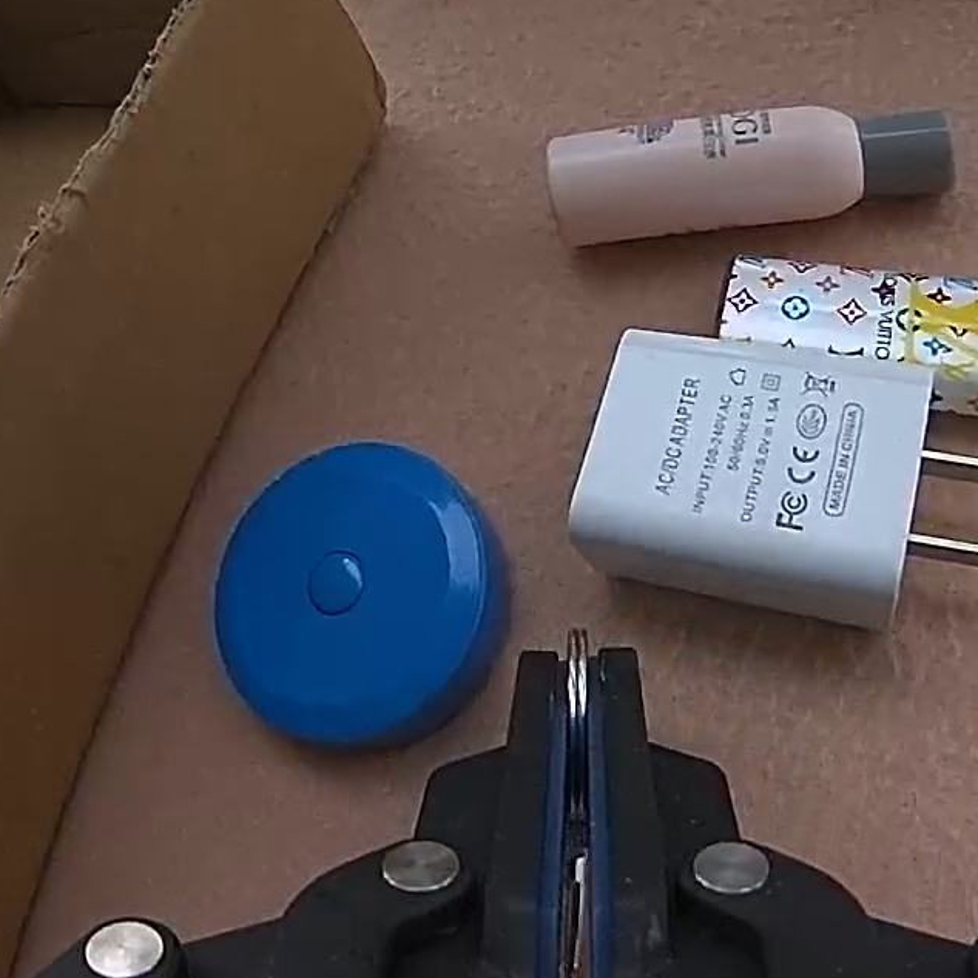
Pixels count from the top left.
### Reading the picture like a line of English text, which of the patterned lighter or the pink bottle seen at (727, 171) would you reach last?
the patterned lighter

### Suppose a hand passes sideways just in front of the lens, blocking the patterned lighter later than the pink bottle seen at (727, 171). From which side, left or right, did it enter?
left

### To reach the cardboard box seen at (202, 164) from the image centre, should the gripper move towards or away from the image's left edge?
towards

